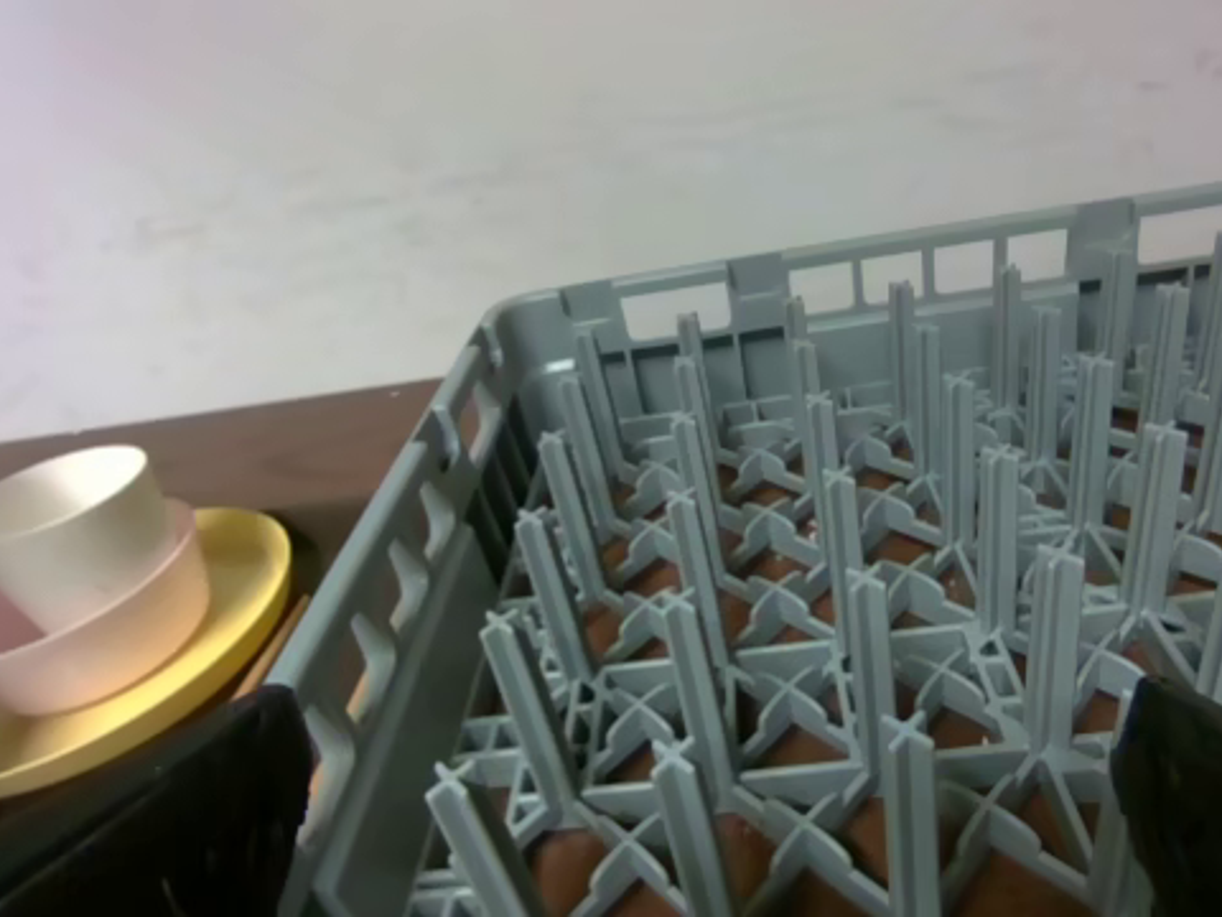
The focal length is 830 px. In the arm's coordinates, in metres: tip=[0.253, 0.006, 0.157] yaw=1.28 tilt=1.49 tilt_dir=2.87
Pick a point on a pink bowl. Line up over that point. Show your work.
Pink bowl: at (44, 648)
Where the gripper would land: below the picture
Error right in the picture: about -0.297 m
Error up in the picture: about 0.187 m
Picture right, in the arm's axes = (cos(yaw), sin(yaw)) = (cos(1.28), sin(1.28)) = (0.287, 0.958)
Picture up, in the arm's axes = (-sin(yaw), cos(yaw)) = (-0.958, 0.287)
Move = error right * picture right + error up * picture up = -0.297 * (0.287, 0.958) + 0.187 * (-0.958, 0.287) = (-0.264, -0.231) m
Target = tip + move = (0.253, 0.006) + (-0.264, -0.231) = (-0.011, -0.225) m
Length of the move = sqrt((-0.264)^2 + (-0.231)^2) = 0.351 m
Lined up before the move (within 0.02 m)? 0.351 >= 0.02, so no
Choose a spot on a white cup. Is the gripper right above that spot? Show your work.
White cup: at (57, 531)
Where the gripper would land: below the picture
Error right in the picture: about -0.281 m
Error up in the picture: about 0.208 m
Picture right, in the arm's axes = (cos(yaw), sin(yaw)) = (cos(1.28), sin(1.28)) = (0.287, 0.958)
Picture up, in the arm's axes = (-sin(yaw), cos(yaw)) = (-0.958, 0.287)
Move = error right * picture right + error up * picture up = -0.281 * (0.287, 0.958) + 0.208 * (-0.958, 0.287) = (-0.280, -0.210) m
Target = tip + move = (0.253, 0.006) + (-0.280, -0.210) = (-0.027, -0.204) m
Length of the move = sqrt((-0.280)^2 + (-0.210)^2) = 0.350 m
Lined up (within 0.02 m)? 0.350 >= 0.02, so no
